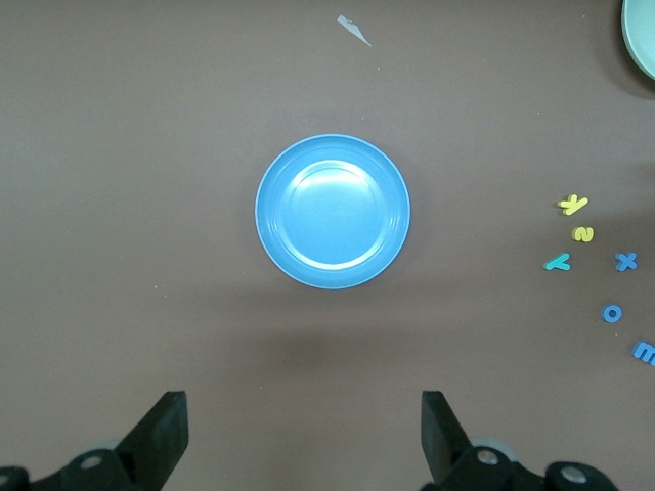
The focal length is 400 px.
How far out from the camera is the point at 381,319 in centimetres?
54.9

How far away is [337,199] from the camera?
520 millimetres

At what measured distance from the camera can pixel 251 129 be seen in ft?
1.694

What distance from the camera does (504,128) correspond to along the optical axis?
1.703 ft

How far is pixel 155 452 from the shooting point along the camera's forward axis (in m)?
0.123

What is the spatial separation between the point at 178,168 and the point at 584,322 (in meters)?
0.597

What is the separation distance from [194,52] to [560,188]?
512mm

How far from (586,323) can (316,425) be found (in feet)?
1.338

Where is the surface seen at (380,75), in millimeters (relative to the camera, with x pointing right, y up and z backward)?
(64, 226, -509)

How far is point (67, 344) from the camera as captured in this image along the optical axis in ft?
1.803

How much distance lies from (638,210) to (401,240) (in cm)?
33.0

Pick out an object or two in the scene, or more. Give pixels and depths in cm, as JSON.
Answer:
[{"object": "blue plate", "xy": [332, 213], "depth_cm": 52.3}]

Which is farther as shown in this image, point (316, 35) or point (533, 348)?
point (533, 348)

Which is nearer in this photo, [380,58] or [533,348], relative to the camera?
[380,58]

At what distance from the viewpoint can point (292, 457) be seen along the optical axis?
0.573 metres

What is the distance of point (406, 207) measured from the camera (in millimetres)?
506

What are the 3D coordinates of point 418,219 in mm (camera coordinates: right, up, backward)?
(117, 41, -533)
